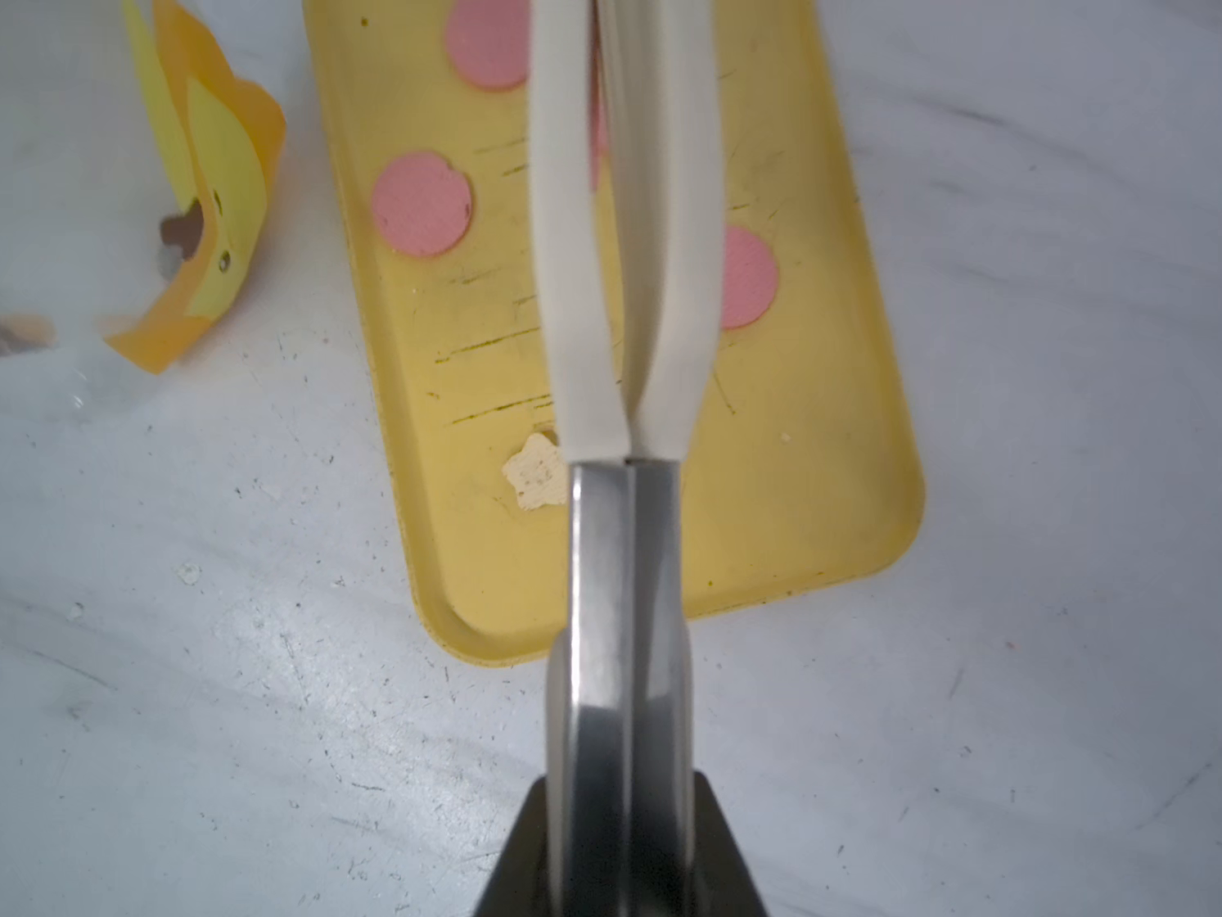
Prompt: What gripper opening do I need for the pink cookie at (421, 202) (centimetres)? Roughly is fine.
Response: 4 centimetres

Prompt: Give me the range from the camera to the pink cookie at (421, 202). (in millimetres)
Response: About 238 millimetres.

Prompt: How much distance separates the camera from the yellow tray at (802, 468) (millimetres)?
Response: Somewhere near 244 millimetres.

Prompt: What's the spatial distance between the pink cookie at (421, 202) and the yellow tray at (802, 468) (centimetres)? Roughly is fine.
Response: I'd say 20 centimetres.

